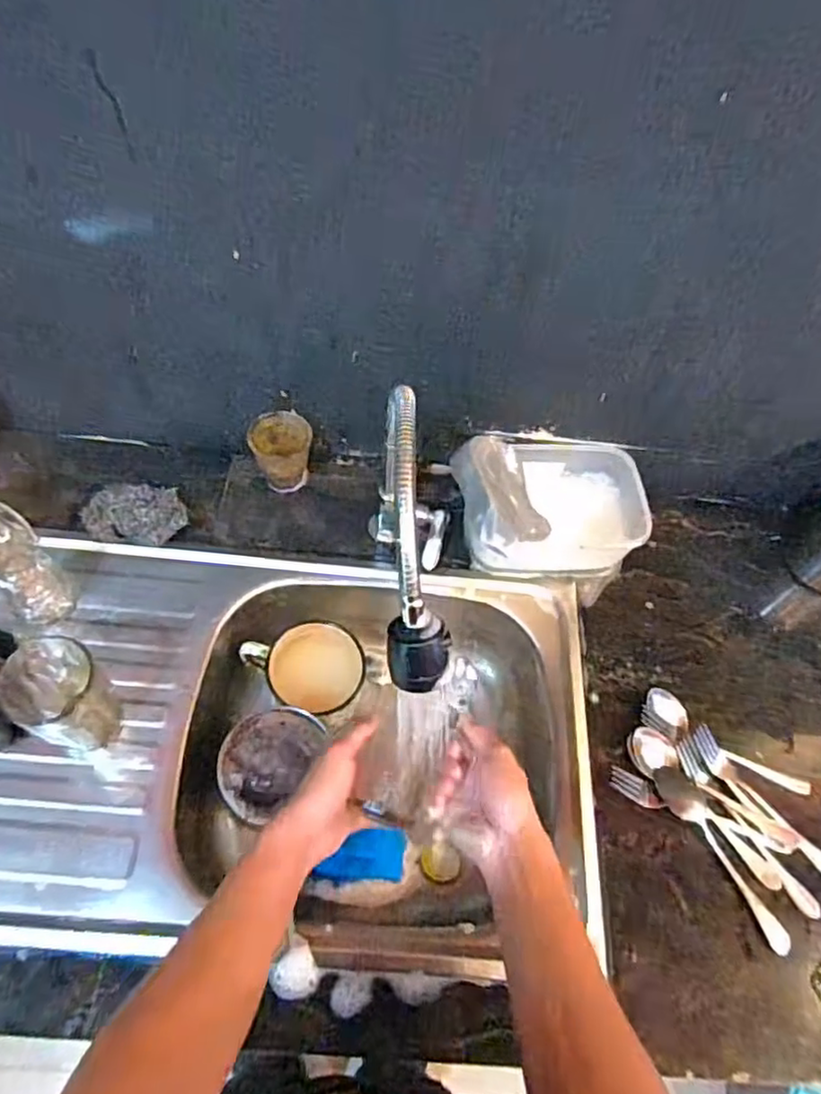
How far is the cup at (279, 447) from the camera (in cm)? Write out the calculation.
Edges: (279, 410), (279, 493)
Actual span across the line of sight ≈ 10.1 cm
Apparent span = 493 - 410 = 83 px
Focal length ≈ 650 px
Distance = focal length × actual span / apparent span = 650 × 10.1 / 83 = 79.1 cm
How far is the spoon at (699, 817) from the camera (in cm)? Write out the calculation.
Edges: (660, 768), (790, 946)
Actual span across the line of sight ≈ 20.8 cm
Apparent span = √((790 - 660)² + (946 - 768)²) = 220 px
Distance = focal length × actual span / apparent span = 650 × 20.8 / 220 = 61.5 cm
